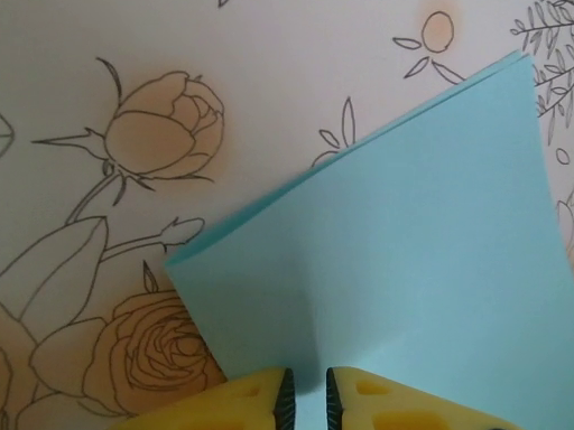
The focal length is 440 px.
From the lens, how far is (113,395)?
0.077 metres

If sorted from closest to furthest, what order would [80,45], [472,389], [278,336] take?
[80,45], [278,336], [472,389]

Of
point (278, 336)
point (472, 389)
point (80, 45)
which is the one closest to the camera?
point (80, 45)

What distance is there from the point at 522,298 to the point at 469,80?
6.7cm

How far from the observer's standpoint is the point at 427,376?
0.368 ft

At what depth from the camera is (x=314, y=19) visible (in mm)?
77

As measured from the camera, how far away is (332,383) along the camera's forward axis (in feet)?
0.267

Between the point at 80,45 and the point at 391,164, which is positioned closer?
the point at 80,45

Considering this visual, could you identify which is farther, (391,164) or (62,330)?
(391,164)

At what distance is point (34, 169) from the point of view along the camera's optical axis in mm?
63

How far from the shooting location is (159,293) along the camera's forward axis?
0.249 ft

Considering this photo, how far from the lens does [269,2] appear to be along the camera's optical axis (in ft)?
0.238

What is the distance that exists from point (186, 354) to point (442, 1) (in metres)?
0.086

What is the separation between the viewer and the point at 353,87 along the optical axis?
0.274ft

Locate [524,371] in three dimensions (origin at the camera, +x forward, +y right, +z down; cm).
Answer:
(13.4, 7.5, 4.9)

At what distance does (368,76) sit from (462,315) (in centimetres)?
6.7

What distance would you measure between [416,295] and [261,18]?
6.9 centimetres

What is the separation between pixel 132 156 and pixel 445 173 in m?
0.067

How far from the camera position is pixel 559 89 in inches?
4.35

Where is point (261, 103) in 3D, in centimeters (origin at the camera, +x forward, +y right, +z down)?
(7.6, -0.4, -1.9)

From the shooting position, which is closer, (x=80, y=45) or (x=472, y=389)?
(x=80, y=45)

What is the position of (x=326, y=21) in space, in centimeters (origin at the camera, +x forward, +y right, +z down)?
(7.8, 0.7, -3.4)
